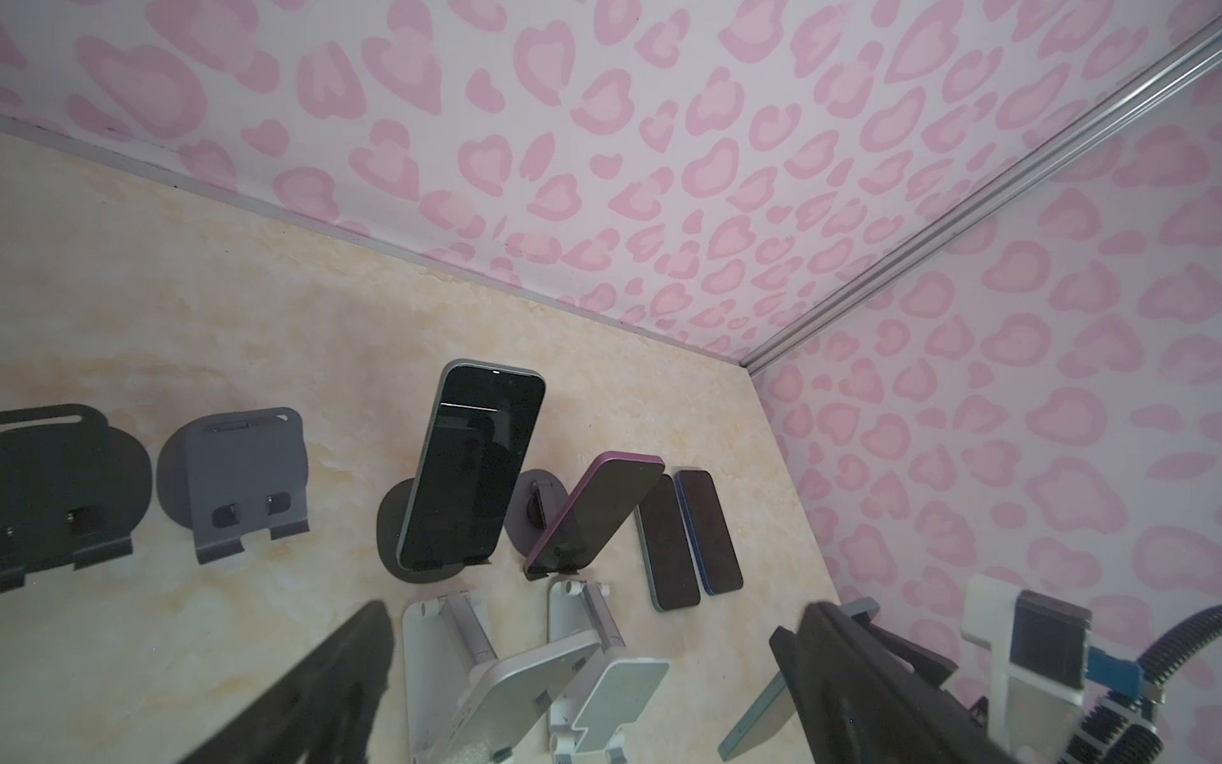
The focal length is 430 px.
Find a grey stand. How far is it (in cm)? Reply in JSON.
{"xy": [231, 463], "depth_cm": 26.5}
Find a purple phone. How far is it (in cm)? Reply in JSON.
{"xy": [621, 475], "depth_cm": 33.7}
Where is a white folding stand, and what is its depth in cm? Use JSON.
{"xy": [477, 698], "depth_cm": 20.8}
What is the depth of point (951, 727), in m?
0.060
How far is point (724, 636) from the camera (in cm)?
49.9
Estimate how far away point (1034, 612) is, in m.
0.212
